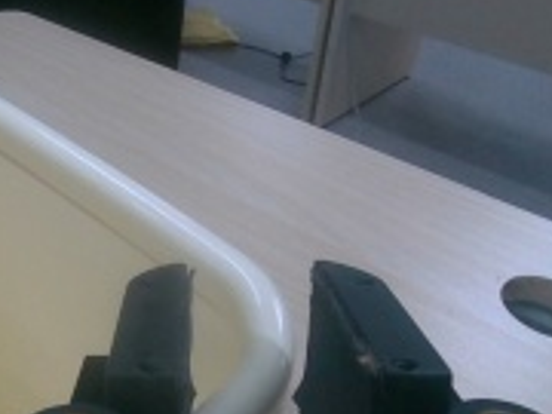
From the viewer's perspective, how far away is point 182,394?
0.069 meters

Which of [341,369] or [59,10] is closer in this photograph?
[341,369]

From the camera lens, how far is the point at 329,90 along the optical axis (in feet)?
6.173

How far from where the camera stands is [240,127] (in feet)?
1.622

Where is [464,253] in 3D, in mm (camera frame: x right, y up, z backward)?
(107, -27, -401)

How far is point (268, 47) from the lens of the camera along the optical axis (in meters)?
2.345

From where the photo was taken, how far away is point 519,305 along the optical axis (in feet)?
1.255

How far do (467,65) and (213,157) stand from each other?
85.77 inches

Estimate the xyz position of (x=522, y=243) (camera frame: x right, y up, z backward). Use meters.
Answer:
(0.144, -0.023, -0.417)

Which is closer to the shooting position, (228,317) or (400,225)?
(228,317)

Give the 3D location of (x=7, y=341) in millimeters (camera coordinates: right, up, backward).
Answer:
(-88, -44, -207)

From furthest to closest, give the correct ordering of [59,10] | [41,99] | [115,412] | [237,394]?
1. [59,10]
2. [41,99]
3. [237,394]
4. [115,412]

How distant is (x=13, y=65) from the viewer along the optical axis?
1.753 ft

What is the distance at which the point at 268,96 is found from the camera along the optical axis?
204.5 cm

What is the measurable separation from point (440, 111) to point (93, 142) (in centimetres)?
181.8

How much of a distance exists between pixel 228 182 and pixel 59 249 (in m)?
0.261

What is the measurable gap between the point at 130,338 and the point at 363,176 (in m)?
0.392

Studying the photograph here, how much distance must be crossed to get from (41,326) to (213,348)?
87mm

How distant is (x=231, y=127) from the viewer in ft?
1.617

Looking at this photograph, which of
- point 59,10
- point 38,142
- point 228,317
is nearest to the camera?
point 228,317

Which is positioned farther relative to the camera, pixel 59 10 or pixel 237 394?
pixel 59 10

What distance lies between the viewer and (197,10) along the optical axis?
243.0 cm

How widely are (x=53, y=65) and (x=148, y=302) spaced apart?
0.504 meters
